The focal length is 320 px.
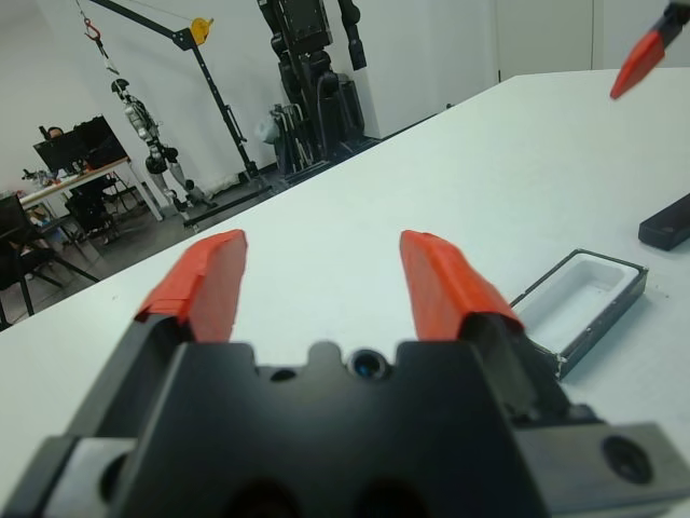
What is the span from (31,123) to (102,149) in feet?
2.601

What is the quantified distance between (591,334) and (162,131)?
3.637m

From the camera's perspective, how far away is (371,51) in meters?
2.858

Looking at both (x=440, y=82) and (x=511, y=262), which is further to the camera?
(x=440, y=82)

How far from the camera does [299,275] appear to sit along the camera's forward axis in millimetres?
393

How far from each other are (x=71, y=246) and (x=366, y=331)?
4246 mm

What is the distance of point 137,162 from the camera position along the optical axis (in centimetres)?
315.2

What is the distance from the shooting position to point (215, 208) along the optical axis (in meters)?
3.057

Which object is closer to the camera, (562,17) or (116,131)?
(562,17)

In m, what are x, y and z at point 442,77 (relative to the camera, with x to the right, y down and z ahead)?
(1.128, -1.849, 3.082)

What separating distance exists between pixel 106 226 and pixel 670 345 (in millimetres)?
4346

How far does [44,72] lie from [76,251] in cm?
173.4

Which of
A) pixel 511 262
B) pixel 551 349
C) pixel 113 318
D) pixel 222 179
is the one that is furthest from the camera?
pixel 222 179

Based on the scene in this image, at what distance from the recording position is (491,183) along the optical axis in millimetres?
443

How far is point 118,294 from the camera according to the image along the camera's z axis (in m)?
0.508

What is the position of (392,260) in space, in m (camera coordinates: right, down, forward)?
(0.077, -0.012, 0.362)

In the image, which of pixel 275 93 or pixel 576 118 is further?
pixel 275 93

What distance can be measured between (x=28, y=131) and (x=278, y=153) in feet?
8.200

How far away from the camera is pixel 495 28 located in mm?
2883

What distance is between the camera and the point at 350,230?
44.9 centimetres

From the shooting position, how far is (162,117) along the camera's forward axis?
3.041 m

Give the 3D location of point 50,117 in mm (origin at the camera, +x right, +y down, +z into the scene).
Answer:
(-2720, -1522, 3140)

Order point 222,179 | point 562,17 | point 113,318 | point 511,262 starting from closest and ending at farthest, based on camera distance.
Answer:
point 511,262 < point 113,318 < point 562,17 < point 222,179
